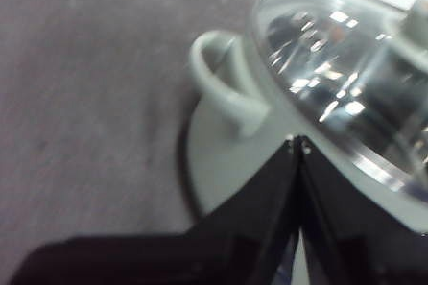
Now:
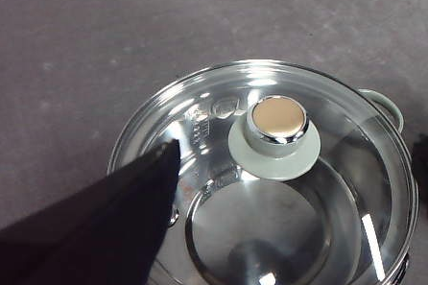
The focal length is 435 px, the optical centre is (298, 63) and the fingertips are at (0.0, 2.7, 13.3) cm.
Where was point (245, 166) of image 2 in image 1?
[395, 39]
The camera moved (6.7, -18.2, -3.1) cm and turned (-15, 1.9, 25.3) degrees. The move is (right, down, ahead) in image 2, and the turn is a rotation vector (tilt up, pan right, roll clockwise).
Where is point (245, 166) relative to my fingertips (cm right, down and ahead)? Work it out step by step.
Match in image 1: (395, 39)
Lens distortion: small
With the camera's turn undone = (395, 39) rotated by (15, -1.9, -25.3) degrees = (340, -115)
Parallax in y = -115 − 166 = -281 px
Pixels from centre = -115 − 63 = -178 px
Depth = (focal length × move down − pixels from centre × move ahead) ÷ parallax = (435 × (-18.2) − (-178) × (-3.1)) ÷ (-281) = (-7917 − 551.8) ÷ (-281) = -8468.8 ÷ (-281) = 30.1 cm
Right of the camera = (x − centre x) × depth ÷ focal length = (245 − 298) × 30.1 ÷ 435 = -3.7 cm
Down from the camera = (y − centre y) × depth ÷ focal length = (166 − 63) × 30.1 ÷ 435 = 7.1 cm
Offset = (right, down, depth) − fingertips = (-3.7, 7.1, 30.1) − (0.0, 2.7, 13.3) = (-3.7, 4.4, 16.8) cm
Between the fingers? no
